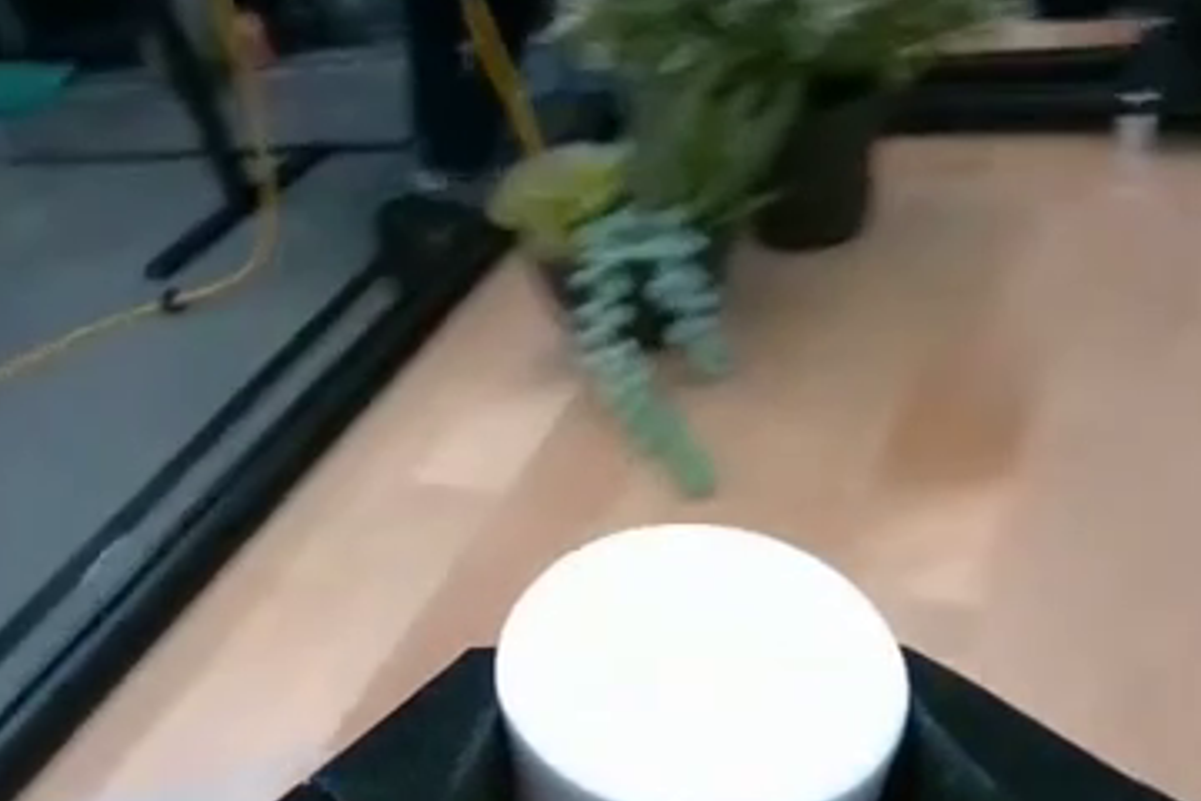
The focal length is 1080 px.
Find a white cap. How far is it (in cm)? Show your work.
Pixel: (698, 659)
Edge pixels: (512, 730), (902, 730)
Size in pixels = 902 - 512 = 390 px
Actual size ≈ 3.2 cm
Depth = focal length · actual size / size in pixels = 1080 · 3.2 / 390 = 8.9 cm
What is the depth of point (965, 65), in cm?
62.7
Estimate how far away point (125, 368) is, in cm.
245.8
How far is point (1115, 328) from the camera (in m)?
0.447
